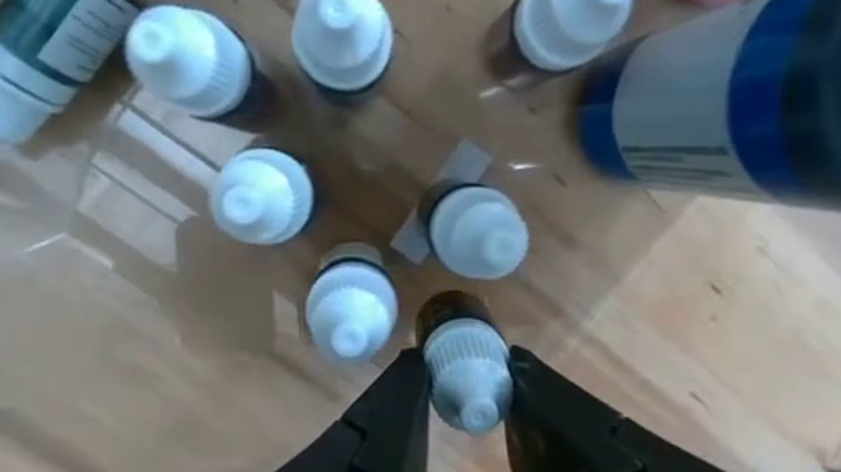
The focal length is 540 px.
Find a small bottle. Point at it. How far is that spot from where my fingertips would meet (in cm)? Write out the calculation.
Where the fingertips would meet: pixel (469, 370), depth ≈ 10.9 cm
Small bottle: pixel (262, 194), depth ≈ 9.1 cm
Ahead = object depth - fingertip depth = 9.1 - 10.9 = -1.8 cm
Right of the fingertips ≈ -3.6 cm
Down from the fingertips ≈ -3.2 cm
Total distance = √(ahead² + right² + down²) = √((-1.8)² + (-3.6)² + (-3.2)²) = 5.1 cm
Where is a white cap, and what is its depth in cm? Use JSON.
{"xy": [573, 7], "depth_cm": 9.0}
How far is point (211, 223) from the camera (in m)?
0.136
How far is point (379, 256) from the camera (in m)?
0.137
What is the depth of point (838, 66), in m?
0.063
